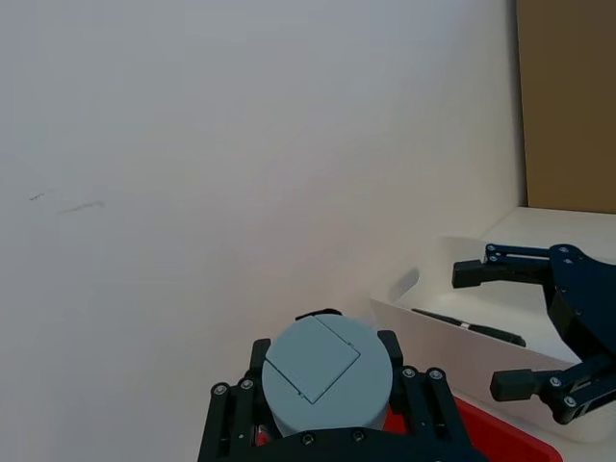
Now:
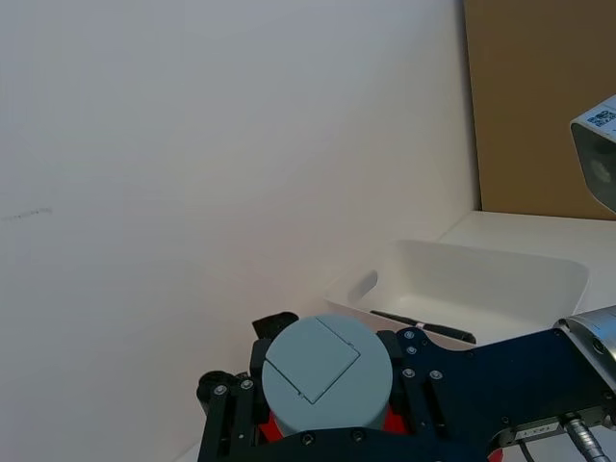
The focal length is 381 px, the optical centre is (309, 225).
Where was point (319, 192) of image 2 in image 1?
[360, 186]
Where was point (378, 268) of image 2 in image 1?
[420, 265]
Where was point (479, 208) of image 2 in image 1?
[525, 204]
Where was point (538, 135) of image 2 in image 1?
[594, 126]
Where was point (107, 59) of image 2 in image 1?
[156, 54]
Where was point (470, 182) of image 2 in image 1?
[515, 177]
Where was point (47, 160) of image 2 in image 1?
[100, 155]
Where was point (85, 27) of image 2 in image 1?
[135, 24]
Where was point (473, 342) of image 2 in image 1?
[523, 345]
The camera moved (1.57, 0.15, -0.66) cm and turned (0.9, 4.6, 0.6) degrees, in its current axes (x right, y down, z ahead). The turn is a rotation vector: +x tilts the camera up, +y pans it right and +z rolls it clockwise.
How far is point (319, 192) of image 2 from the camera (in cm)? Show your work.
Same point in image 1: (360, 186)
Lens distortion: small
Corrected for the turn = (360, 186) rotated by (-0.9, -4.6, -0.6) degrees = (329, 192)
Shift in x = 329 - 319 = 10 px
Pixels from centre = 329 - 309 = 20 px
Depth = (focal length * move right - pixels from centre * move ahead) / shift = (381 * 1.57 - 20 * (-0.66)) / 10 = (598.17 - (-13.2)) / 10 = 611.37 / 10 = 61.1 cm
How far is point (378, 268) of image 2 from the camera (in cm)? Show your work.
Same point in image 1: (420, 265)
Lens distortion: small
Corrected for the turn = (420, 265) rotated by (-0.9, -4.6, -0.6) degrees = (388, 269)
Shift in x = 388 - 378 = 10 px
Pixels from centre = 388 - 309 = 79 px
Depth = (focal length * move right - pixels from centre * move ahead) / shift = (381 * 1.57 - 79 * (-0.66)) / 10 = (598.17 - (-52.14)) / 10 = 650.31 / 10 = 65.0 cm
